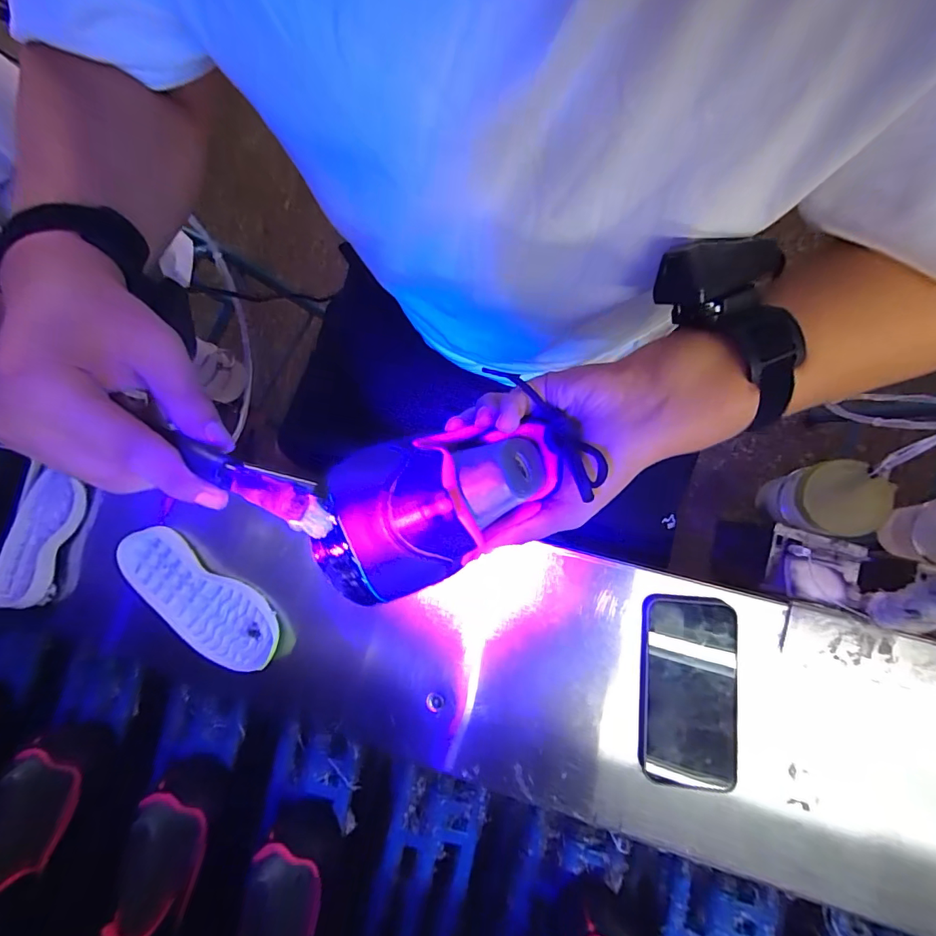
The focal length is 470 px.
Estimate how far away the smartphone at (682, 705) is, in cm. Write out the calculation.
Edge pixels: (688, 597), (688, 787)
Real span across the line of sight ≈ 17.4 cm
Apparent span = 787 - 597 = 190 px
Depth = focal length · real span / apparent span = 470 · 17.4 / 190 = 43.0 cm
